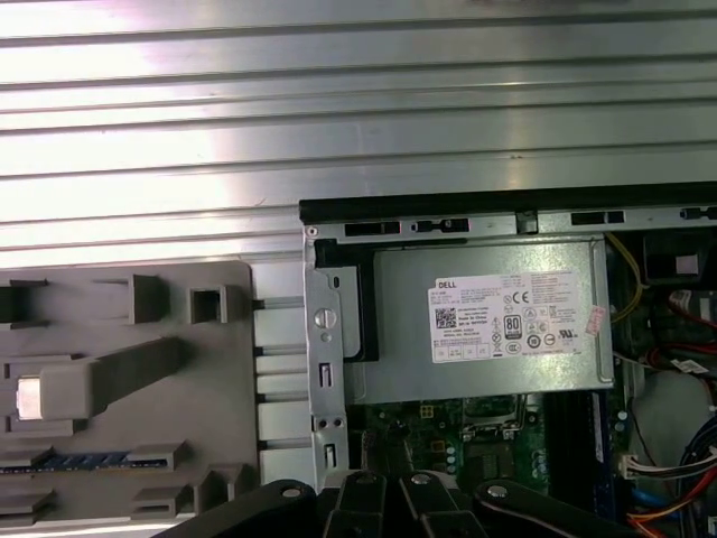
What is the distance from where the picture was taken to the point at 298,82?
38.8 centimetres

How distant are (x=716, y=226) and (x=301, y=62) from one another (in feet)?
1.073

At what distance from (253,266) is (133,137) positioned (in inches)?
6.09

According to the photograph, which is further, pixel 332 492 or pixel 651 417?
pixel 651 417

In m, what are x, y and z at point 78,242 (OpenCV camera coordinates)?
(-0.241, -0.028, 0.381)

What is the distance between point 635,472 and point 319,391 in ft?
0.936

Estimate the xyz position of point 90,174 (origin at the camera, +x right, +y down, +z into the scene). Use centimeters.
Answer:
(-23.2, -8.8, 38.3)

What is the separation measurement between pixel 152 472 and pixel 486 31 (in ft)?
1.563

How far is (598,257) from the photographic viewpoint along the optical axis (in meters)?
0.227

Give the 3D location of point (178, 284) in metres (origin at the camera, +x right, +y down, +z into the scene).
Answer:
(-0.151, 0.008, 0.375)

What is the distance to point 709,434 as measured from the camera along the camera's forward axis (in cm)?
32.2

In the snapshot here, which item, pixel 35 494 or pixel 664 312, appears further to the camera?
pixel 35 494

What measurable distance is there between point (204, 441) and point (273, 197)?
0.702ft

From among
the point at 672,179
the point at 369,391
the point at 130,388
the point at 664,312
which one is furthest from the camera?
the point at 672,179

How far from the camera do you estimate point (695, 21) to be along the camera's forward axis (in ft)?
1.290

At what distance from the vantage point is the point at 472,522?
88mm

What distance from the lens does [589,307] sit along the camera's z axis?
0.226 metres

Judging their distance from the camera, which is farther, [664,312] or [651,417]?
[651,417]

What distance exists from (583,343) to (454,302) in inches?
2.75

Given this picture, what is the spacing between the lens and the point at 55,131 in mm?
384

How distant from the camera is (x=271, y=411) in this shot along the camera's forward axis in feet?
1.239

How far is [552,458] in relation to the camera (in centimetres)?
36.2

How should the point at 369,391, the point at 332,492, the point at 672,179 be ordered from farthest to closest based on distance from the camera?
the point at 672,179 > the point at 369,391 > the point at 332,492
